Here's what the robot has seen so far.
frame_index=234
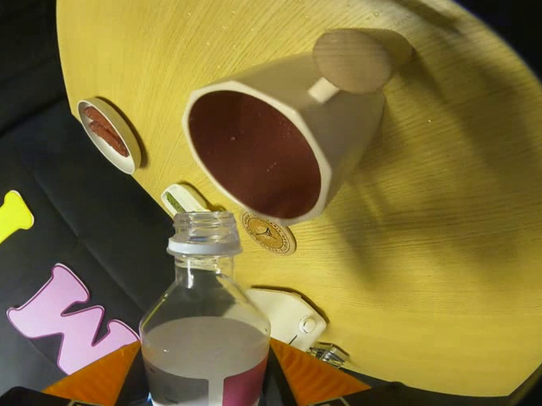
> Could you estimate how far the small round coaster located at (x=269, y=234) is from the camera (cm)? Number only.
37.8
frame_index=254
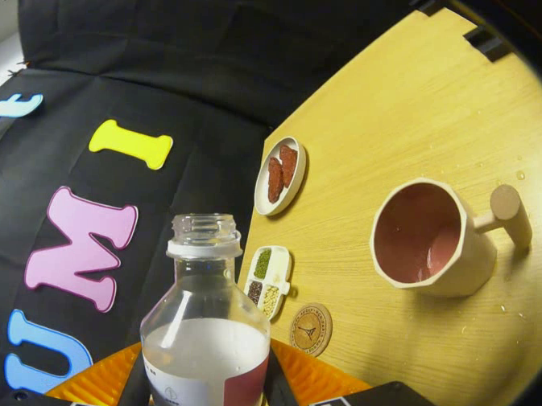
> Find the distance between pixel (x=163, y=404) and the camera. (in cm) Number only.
7.9
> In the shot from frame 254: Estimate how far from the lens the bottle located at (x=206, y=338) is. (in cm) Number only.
8.9
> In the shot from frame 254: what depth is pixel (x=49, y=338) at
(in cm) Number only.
41.0
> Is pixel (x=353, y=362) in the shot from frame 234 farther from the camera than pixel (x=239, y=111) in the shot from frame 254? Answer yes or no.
no
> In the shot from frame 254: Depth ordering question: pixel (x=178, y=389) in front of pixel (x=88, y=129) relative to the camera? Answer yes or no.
yes
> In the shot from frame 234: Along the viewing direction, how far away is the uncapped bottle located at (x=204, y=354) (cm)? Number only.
8.4
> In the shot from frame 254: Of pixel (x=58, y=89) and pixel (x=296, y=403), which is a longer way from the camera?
pixel (x=58, y=89)
